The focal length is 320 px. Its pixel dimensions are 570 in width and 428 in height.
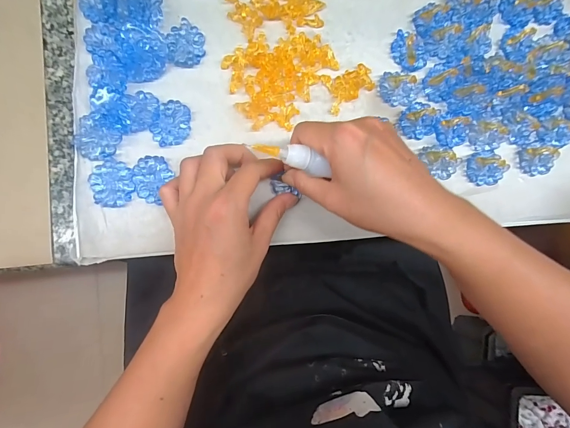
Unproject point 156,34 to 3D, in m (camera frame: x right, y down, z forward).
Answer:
(-0.101, -0.141, 0.251)

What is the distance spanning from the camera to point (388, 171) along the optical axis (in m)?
0.19

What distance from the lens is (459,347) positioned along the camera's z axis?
34.5 cm

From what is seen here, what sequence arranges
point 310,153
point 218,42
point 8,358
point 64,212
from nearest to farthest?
point 310,153, point 64,212, point 218,42, point 8,358

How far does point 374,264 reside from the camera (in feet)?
1.28

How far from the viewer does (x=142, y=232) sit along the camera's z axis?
0.25 meters

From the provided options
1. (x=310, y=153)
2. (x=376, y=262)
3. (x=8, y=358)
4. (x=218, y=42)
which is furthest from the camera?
(x=8, y=358)

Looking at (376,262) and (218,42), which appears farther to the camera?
(376,262)

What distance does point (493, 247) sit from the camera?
179 millimetres

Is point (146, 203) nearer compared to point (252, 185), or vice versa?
point (252, 185)

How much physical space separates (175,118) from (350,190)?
15.5 cm

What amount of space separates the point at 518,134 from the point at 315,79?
19.2 cm

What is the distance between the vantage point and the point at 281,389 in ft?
0.88

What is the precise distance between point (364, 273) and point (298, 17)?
0.28m

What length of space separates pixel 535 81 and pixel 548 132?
0.05 metres

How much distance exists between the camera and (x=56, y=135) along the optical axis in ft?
0.80

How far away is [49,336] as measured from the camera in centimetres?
99.5

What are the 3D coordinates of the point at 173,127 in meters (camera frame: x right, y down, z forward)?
(-0.089, -0.069, 0.256)

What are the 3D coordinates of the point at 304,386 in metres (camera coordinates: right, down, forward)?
(0.016, 0.143, 0.264)

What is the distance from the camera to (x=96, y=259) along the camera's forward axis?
0.24 metres

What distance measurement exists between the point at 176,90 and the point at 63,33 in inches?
3.73

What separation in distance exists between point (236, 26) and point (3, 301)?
40.60 inches
